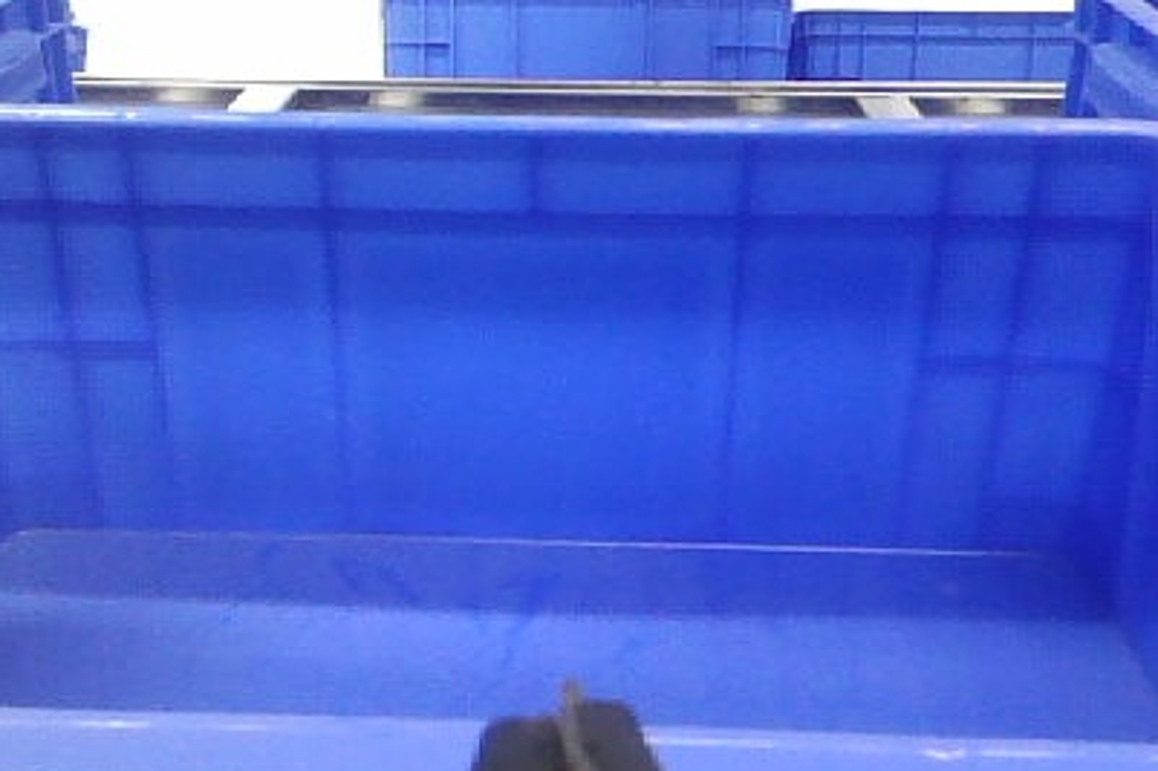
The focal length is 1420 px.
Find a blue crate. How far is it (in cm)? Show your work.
Location: (622, 21)
Endpoints: (385, 19), (789, 22)
Span in pixels = √((789 - 385)² + (22 - 19)²) = 404 px
Physical span ≈ 42.3 cm
Distance = focal length · physical span / span in pixels = 1420 · 42.3 / 404 = 148.7 cm
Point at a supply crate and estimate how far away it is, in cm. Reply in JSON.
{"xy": [1156, 56], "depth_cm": 62.5}
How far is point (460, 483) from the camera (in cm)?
52.1
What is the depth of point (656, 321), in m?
0.49
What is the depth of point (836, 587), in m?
0.51
